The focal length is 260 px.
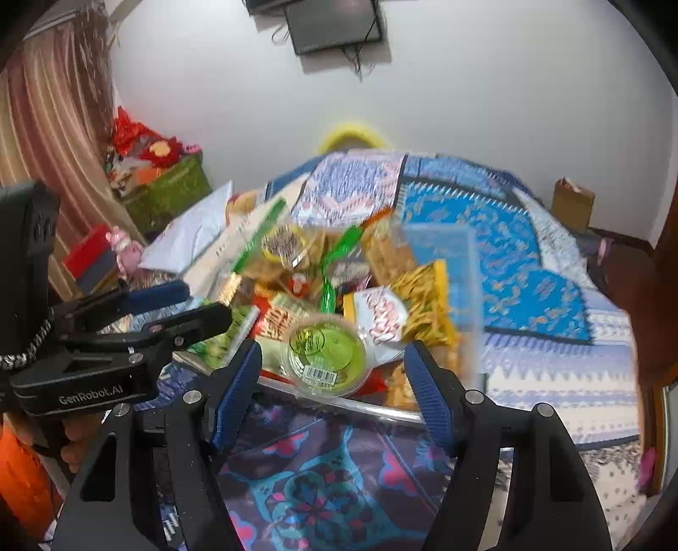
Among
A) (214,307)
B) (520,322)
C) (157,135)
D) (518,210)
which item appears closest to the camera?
(214,307)

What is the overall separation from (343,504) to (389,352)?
0.120 meters

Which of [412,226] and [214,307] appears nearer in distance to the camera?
[214,307]

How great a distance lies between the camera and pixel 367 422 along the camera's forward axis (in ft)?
0.613

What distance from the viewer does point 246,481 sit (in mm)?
161

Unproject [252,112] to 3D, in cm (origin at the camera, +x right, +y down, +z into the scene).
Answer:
(-42.3, -90.8, 115.7)

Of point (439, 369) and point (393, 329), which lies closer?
point (439, 369)

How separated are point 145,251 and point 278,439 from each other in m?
1.024

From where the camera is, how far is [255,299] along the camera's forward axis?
209 millimetres

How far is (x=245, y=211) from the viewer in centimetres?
71.2

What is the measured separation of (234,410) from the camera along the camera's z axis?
77 millimetres

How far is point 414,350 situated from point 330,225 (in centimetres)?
30.6

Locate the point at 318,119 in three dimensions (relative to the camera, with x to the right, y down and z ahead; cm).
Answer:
(-6.2, -79.8, 111.9)

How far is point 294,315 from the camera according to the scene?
0.648 feet

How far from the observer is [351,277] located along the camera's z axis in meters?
0.223

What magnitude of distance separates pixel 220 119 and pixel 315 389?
1.600 metres

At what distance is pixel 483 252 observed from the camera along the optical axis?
0.908ft

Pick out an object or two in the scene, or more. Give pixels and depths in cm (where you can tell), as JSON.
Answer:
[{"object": "white crisp bag", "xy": [382, 322], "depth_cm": 16.9}, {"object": "clear tray", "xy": [339, 402]}, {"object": "patterned bedspread", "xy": [508, 254], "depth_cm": 27.6}, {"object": "round green-lidded tub", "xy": [326, 356], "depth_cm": 15.8}]
